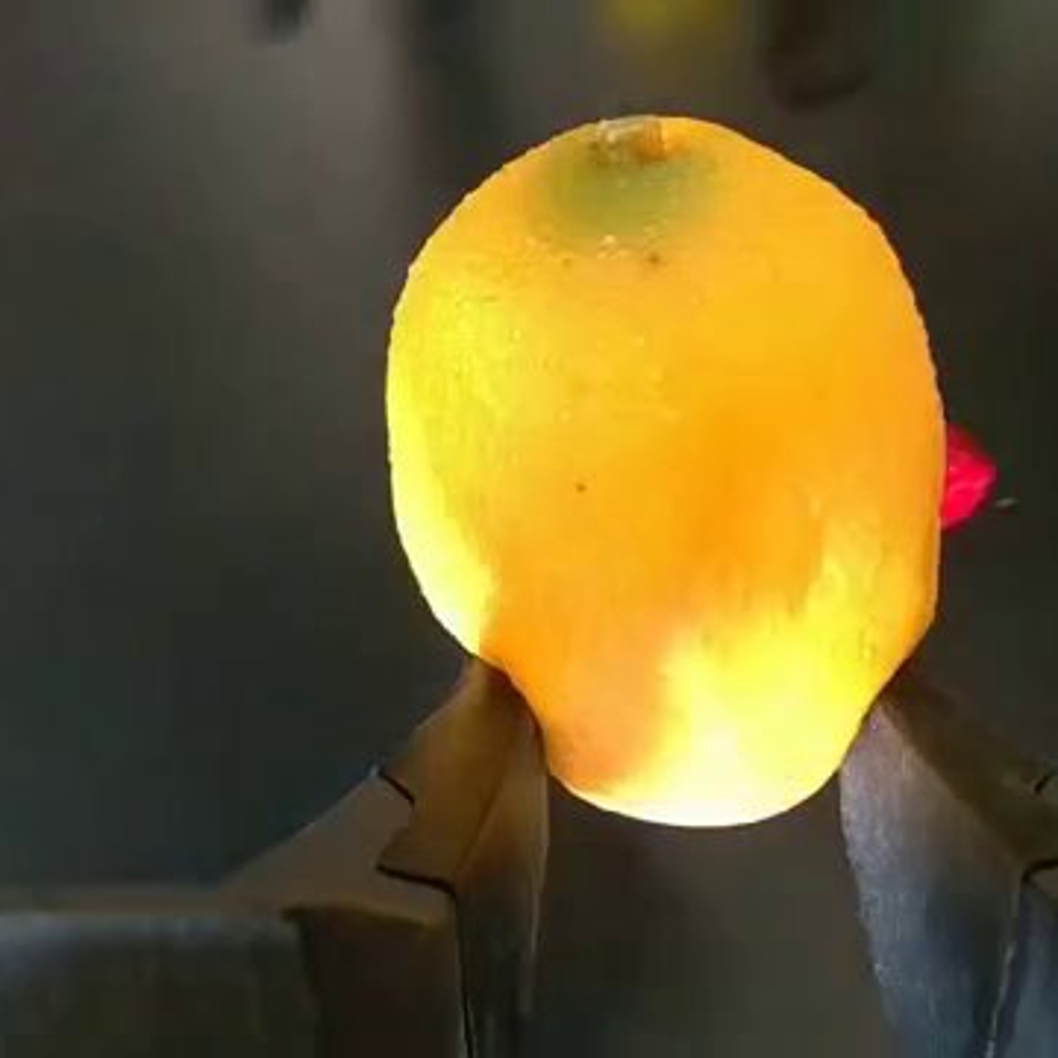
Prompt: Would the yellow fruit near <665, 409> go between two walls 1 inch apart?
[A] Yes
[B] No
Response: [B] No

